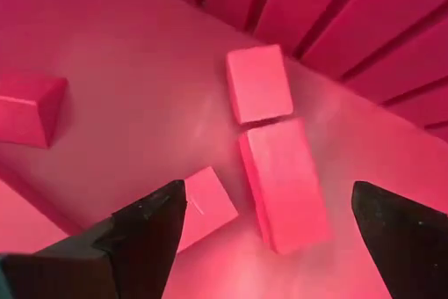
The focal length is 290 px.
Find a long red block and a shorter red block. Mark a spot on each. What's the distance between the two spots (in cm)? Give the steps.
Long red block: pixel (285, 186), depth ≈ 14.8 cm
Shorter red block: pixel (259, 82), depth ≈ 15.4 cm
Difference in the image plane ≈ 5.7 cm
Depth difference = 15.4 - 14.8 = 0.6 cm
Straight-line distance = √(difference in the image plane² + depth difference²) = √(5.7² + 0.6²) = 5.7 cm
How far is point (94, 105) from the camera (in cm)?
16.4
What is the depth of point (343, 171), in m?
0.18
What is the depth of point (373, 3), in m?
0.12
